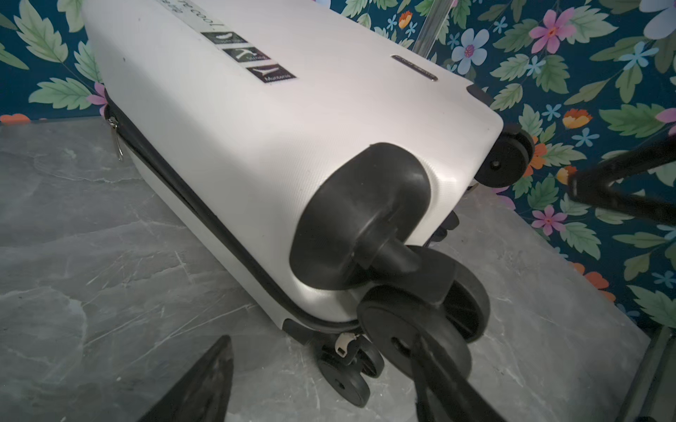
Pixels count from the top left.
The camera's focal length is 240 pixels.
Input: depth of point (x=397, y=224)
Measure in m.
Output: Approx. 0.122 metres.
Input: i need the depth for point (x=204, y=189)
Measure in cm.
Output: Approx. 17.3 centimetres.
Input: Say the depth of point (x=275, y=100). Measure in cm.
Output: Approx. 13.7 centimetres.
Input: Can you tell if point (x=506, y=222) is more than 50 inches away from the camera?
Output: No.
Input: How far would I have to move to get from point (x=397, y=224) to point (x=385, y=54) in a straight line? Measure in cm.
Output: Approx. 20.0 centimetres.
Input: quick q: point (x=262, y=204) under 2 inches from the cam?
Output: No.
